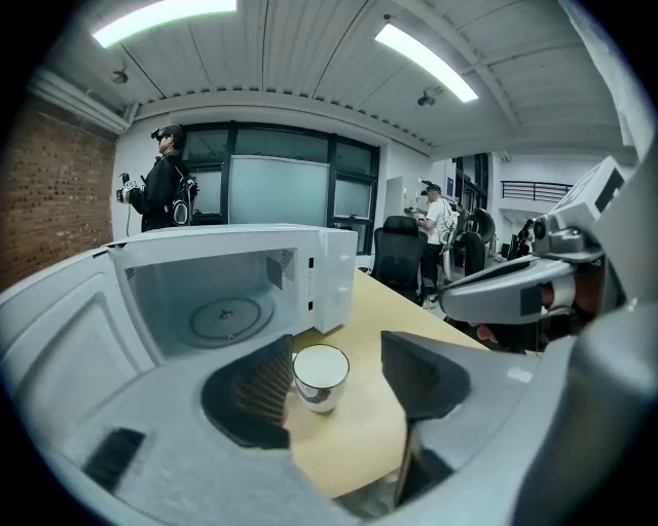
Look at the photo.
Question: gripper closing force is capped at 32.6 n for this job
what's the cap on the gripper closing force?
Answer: 32.6 n

Question: The surface at (396, 242) is how far from the cup located at (319, 377)?
Answer: It's about 146 centimetres.

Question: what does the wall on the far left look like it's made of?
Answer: brick

Question: So how far is the surface at (340, 271) from the surface at (360, 127)?
Answer: Around 293 centimetres.

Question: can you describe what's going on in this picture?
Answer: a gripper with dark ribbed fingers is positioned around a white cup on a pale yellow table, next to a white microwave with its door open. in the background there are two people wearing caps or headgear, a black office chair and some windows. the room has a brick wall on the left and long bright ceiling lights.

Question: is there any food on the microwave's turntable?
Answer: no, it's empty

Question: closer to camera: the surface at (317, 181) or the cup located at (319, 377)?
Answer: The cup located at (319, 377) is closer.

